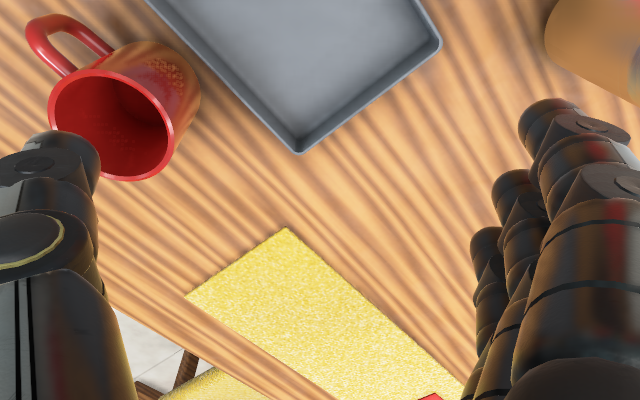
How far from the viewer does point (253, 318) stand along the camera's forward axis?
1.545 feet

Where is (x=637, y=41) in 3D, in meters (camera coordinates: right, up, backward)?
(0.168, 0.084, -0.205)

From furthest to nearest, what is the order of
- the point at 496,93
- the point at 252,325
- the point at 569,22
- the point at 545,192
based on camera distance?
1. the point at 252,325
2. the point at 496,93
3. the point at 569,22
4. the point at 545,192

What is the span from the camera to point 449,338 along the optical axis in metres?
0.509

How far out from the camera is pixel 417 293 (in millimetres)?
459

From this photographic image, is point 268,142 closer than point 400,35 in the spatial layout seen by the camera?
No

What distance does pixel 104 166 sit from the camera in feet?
0.873

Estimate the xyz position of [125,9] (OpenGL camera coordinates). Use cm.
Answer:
(-14.2, 13.9, -28.3)

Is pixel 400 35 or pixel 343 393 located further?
pixel 343 393

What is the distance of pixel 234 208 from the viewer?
1.261 ft

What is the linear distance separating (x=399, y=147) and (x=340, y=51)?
10.1 cm

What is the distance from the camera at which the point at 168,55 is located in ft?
0.928

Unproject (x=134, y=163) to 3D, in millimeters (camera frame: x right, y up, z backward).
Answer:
(-133, 26, -278)

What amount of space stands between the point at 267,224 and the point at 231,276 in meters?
0.082

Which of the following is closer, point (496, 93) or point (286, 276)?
point (496, 93)

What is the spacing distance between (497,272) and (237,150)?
25.5 centimetres

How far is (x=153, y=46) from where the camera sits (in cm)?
28.3

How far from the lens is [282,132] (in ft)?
1.044

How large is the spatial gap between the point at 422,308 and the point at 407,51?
1.011 ft

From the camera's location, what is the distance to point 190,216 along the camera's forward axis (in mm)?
389

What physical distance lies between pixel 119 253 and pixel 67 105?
0.209 metres

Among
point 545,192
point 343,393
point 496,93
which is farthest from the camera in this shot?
point 343,393

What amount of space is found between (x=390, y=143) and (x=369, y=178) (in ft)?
0.131
